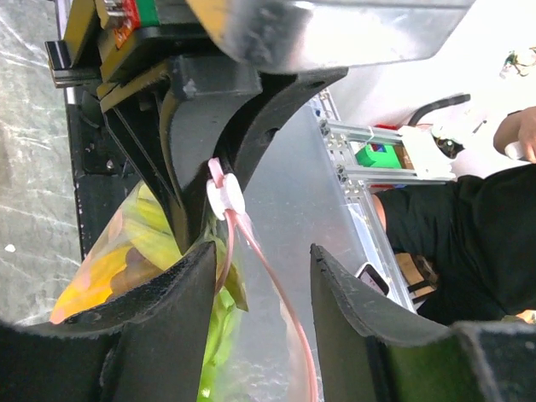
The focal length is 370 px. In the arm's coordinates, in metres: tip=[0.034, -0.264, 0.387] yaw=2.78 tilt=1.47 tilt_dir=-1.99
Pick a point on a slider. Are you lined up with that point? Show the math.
Slider: pixel (224, 195)
Spot straight below the gripper: (110, 369)
Gap right in the image ≈ -0.020 m (measured in the arm's xy plane; from this camera angle, the point appears right of the landing spot)
Gap up in the image ≈ 0.017 m
Image right, in the arm's axes = (cos(yaw), sin(yaw)) = (cos(2.78), sin(2.78)) = (-0.935, 0.354)
Image up, in the arm's axes = (-sin(yaw), cos(yaw)) = (-0.354, -0.935)
Move = gap right * image right + gap up * image up = -0.020 * (-0.935, 0.354) + 0.017 * (-0.354, -0.935) = (0.013, -0.023) m
Target = tip + move = (0.034, -0.264) + (0.013, -0.023) = (0.047, -0.287) m
Distance to move = sqrt(0.013^2 + (-0.023)^2) = 0.026 m
Lined up (within 0.02 m)? 0.026 >= 0.02, so no
